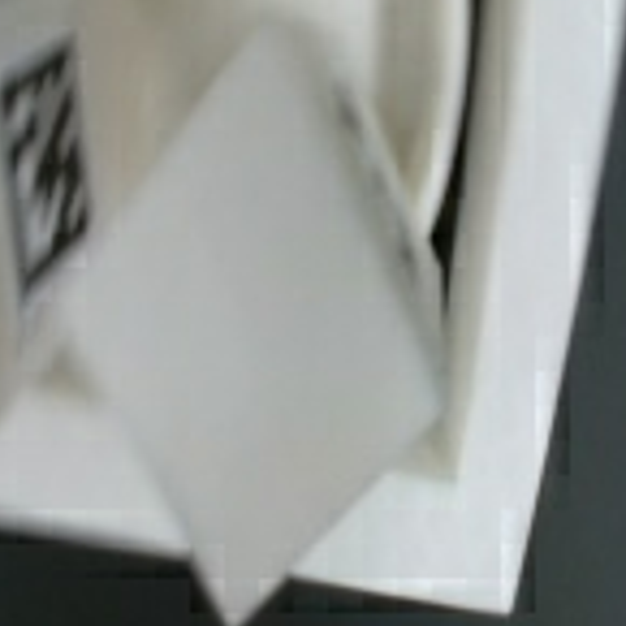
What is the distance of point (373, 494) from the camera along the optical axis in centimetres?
16.2

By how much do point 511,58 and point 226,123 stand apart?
0.08 metres

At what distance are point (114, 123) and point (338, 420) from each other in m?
0.08

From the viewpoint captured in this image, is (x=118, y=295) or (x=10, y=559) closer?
(x=118, y=295)

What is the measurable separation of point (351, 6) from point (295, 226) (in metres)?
0.09

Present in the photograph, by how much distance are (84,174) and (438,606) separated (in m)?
0.13

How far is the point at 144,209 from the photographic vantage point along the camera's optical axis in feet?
0.28

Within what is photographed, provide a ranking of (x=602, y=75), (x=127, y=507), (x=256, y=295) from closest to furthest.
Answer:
(x=256, y=295) → (x=602, y=75) → (x=127, y=507)

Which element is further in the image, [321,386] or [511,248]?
[511,248]

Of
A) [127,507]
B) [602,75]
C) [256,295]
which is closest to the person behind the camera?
[256,295]

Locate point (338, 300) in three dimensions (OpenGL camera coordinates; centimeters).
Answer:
(0.3, 0.1, -8.6)

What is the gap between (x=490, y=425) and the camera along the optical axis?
6.22 inches

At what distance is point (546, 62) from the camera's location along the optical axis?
139mm

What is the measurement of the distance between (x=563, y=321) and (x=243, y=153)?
0.10 m

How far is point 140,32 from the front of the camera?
0.523ft

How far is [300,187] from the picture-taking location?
0.273ft

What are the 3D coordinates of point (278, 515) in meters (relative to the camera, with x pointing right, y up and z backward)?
(-0.005, -0.015, -0.091)

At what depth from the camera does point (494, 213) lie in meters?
0.15

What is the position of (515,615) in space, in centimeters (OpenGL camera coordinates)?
(6.3, -5.2, -20.6)

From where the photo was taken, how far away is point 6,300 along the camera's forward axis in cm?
10.4

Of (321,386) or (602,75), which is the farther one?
(602,75)

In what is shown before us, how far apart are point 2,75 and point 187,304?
0.133ft

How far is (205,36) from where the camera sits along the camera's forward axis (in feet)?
0.53
